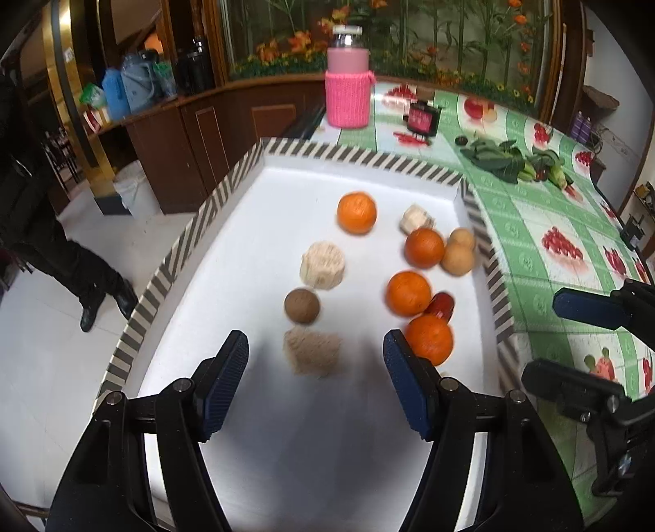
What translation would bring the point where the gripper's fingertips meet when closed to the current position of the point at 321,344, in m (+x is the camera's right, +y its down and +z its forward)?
(0.003, 0.007, 0.004)

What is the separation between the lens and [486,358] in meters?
0.132

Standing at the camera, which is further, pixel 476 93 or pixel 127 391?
pixel 476 93

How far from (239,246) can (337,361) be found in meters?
0.118

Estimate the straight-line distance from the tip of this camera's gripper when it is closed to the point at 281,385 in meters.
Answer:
0.038

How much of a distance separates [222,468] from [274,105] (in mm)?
1338

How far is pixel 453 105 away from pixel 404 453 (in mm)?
622

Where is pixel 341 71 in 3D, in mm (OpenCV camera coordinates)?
(40, -309, 306)

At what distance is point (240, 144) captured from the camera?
124.3 cm

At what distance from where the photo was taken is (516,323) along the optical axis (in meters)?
0.154

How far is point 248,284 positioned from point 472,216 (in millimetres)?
201

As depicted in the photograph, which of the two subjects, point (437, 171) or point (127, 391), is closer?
point (127, 391)

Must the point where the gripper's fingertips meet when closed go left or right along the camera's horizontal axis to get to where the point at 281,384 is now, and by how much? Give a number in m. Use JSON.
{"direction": "left", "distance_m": 0.020}

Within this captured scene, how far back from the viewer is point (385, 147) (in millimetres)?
335

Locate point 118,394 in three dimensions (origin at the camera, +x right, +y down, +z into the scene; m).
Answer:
(-0.071, 0.046, 0.061)

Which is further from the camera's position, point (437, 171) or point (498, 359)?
point (437, 171)

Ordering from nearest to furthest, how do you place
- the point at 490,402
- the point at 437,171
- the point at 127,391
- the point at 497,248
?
the point at 490,402 < the point at 127,391 < the point at 497,248 < the point at 437,171

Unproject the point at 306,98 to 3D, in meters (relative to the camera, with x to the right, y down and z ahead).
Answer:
(-0.042, -0.814, 1.014)

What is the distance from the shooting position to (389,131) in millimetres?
380

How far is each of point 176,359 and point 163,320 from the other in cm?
2.7

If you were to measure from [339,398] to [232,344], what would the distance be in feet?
0.224

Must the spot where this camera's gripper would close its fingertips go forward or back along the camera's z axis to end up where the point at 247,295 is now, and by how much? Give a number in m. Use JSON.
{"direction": "forward", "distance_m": 0.039}

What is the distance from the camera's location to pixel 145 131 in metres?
1.000

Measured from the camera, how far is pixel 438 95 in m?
0.415

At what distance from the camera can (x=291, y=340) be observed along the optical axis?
134 mm

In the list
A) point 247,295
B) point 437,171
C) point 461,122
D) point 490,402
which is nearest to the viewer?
point 490,402

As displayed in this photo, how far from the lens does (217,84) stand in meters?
0.965
